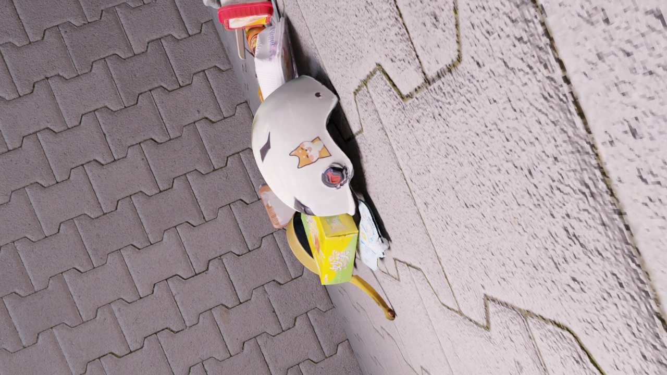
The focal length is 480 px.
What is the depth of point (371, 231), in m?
0.918
